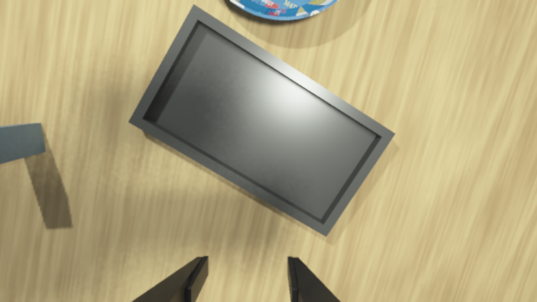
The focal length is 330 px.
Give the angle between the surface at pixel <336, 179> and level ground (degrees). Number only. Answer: 0
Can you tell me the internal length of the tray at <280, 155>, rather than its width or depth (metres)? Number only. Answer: 0.17
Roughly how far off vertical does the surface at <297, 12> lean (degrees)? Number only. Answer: 27
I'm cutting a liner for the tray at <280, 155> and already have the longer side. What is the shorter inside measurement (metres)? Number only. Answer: 0.09
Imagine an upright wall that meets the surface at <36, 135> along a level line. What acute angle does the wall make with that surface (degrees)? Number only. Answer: 0
